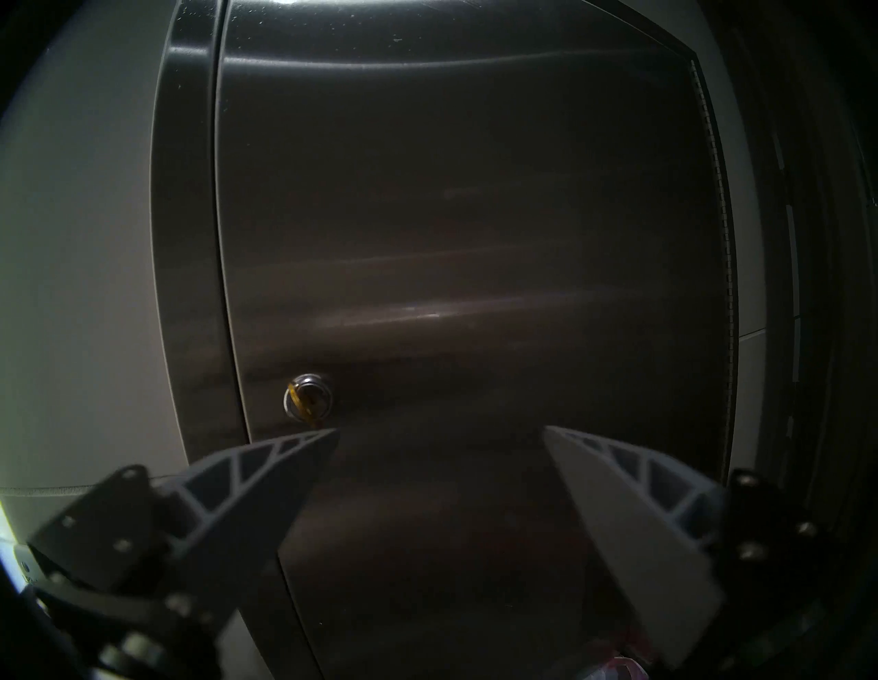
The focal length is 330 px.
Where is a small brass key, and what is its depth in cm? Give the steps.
Location: (310, 404)
Edges: (300, 422), (317, 374)
Span in the image = √((317 − 300)² + (422 − 374)²) = 51 px
Actual span ≈ 2.1 cm
Distance from the camera = focal length × actual span / span in the image = 330 × 2.1 / 51 = 13.6 cm
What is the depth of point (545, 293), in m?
0.182
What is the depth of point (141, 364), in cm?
11.4
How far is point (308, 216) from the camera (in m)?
0.131
